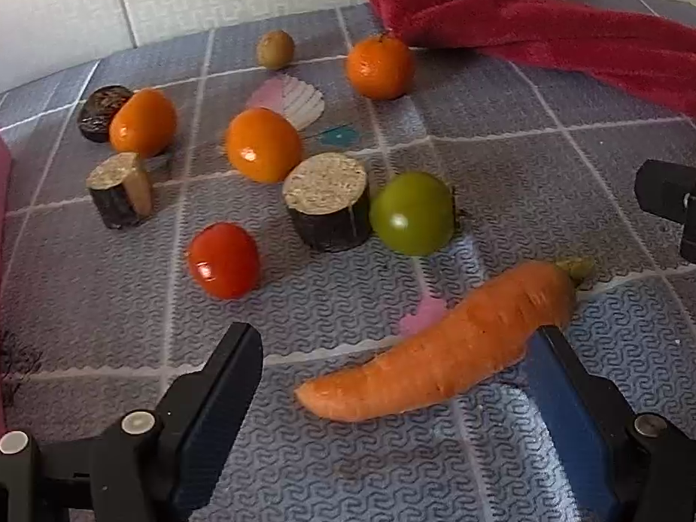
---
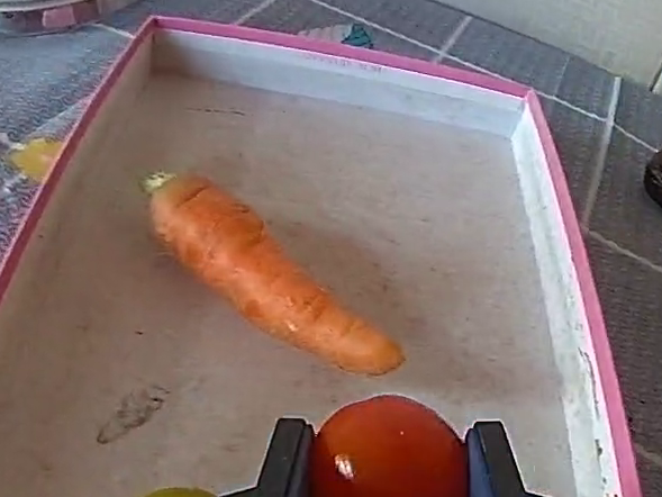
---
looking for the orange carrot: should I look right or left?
Left

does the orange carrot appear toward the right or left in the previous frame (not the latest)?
Right

